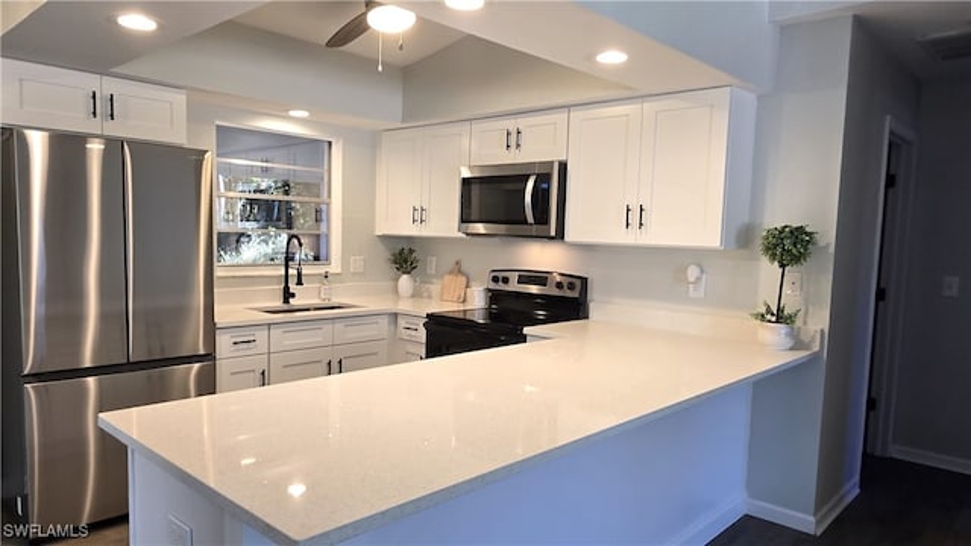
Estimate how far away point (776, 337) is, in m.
2.738
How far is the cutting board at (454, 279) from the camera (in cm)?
432.4
